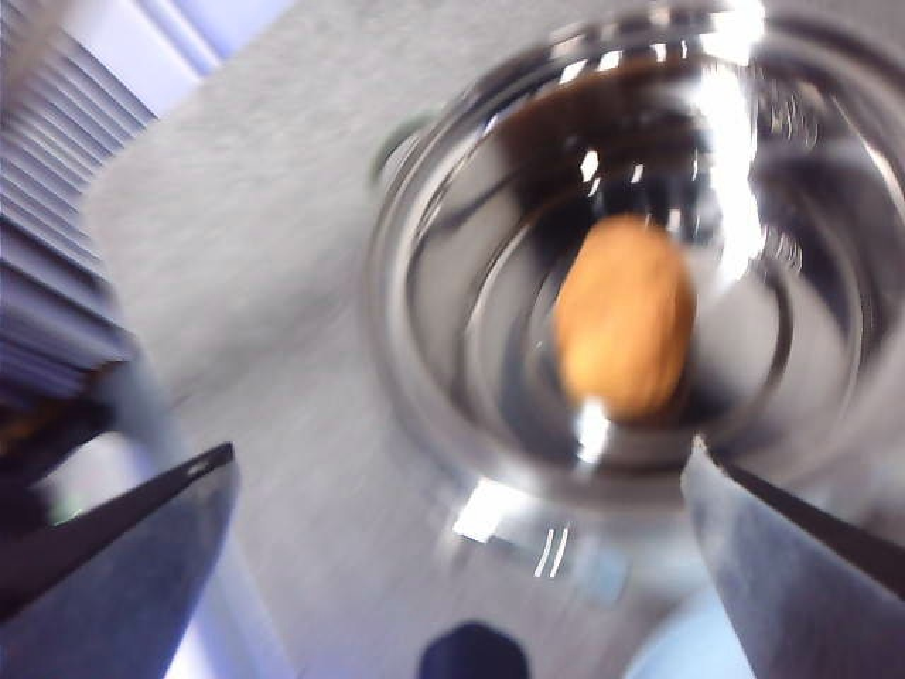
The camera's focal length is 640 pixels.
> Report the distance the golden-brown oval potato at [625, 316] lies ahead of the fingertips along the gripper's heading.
I'd say 0.143 m.
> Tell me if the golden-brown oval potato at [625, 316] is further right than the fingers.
yes
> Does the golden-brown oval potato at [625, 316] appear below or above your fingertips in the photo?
The golden-brown oval potato at [625, 316] appears above the fingertips in the photo.
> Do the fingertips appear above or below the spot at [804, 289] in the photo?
In the photo, the fingertips are below the spot at [804, 289].
